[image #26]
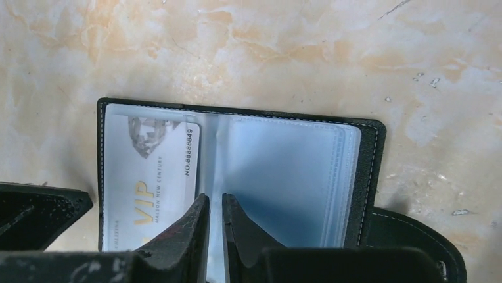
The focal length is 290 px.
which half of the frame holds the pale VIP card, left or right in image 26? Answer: left
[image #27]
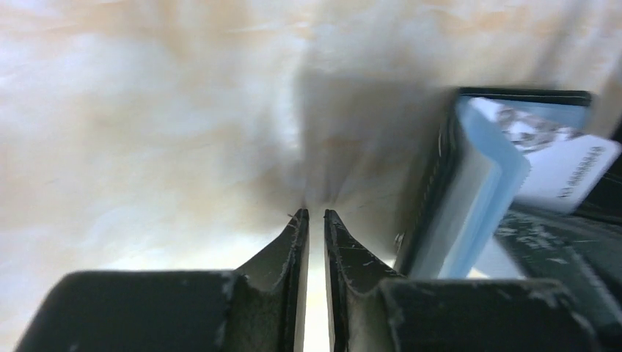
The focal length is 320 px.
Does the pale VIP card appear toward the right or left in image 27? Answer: right
